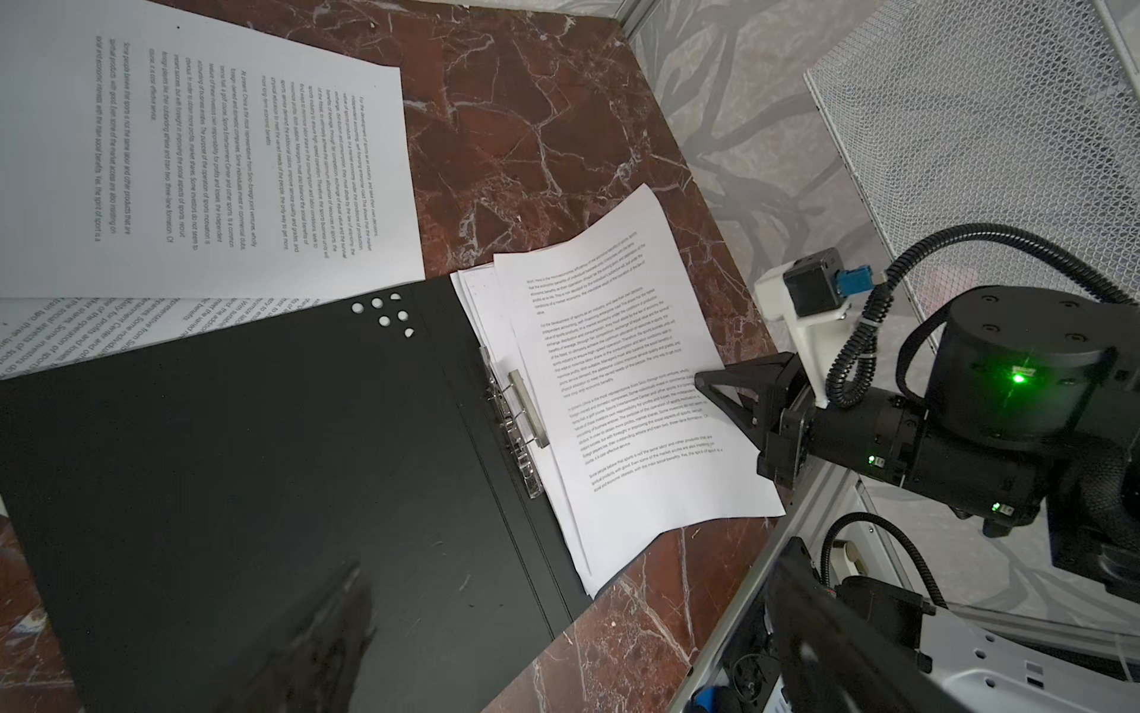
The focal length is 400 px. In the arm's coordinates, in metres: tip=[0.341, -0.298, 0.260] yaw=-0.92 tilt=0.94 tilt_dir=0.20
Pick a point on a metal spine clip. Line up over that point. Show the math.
Metal spine clip: pixel (520, 422)
Where the gripper would land: (387, 536)
Gap right in the picture ~ 0.099 m
Gap up in the picture ~ 0.087 m
Picture right, in the arm's axes = (cos(yaw), sin(yaw)) = (cos(-0.92), sin(-0.92)) = (0.606, -0.796)
Picture up, in the arm's axes = (-sin(yaw), cos(yaw)) = (0.796, 0.606)
Move = gap right * picture right + gap up * picture up = 0.099 * (0.606, -0.796) + 0.087 * (0.796, 0.606) = (0.129, -0.026) m
Target = tip + move = (0.341, -0.298) + (0.129, -0.026) = (0.470, -0.324) m
Distance to move = sqrt(0.129**2 + (-0.026)**2) = 0.132 m
Lined up already (within 0.02 m)? 0.132 >= 0.02, so no
